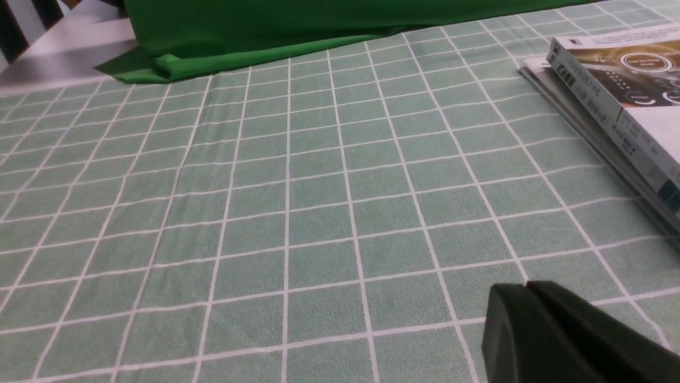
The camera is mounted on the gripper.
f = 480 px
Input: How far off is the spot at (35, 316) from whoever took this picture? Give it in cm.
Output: Estimated at 31.5 centimetres.
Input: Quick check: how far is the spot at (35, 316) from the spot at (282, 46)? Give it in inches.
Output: Around 16.2 inches, point to point.
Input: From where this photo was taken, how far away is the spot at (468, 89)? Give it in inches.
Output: The spot at (468, 89) sits about 19.1 inches away.
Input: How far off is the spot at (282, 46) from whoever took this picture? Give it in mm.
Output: It's roughly 602 millimetres from the lens.
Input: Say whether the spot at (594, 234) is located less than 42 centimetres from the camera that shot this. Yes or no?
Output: yes
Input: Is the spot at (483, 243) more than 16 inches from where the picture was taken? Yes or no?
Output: no
